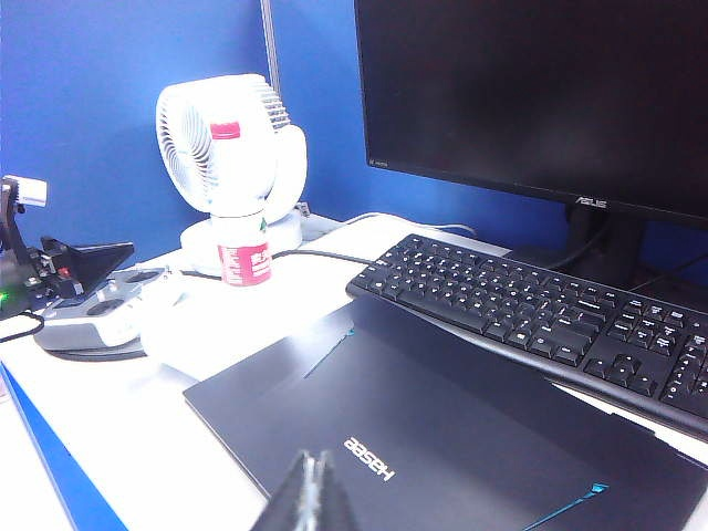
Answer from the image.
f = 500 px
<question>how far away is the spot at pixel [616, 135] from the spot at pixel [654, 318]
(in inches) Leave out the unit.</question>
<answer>7.4</answer>
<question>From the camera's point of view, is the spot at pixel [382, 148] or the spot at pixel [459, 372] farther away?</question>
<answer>spot at pixel [382, 148]</answer>
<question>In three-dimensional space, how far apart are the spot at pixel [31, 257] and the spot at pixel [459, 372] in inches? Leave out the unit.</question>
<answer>16.2</answer>
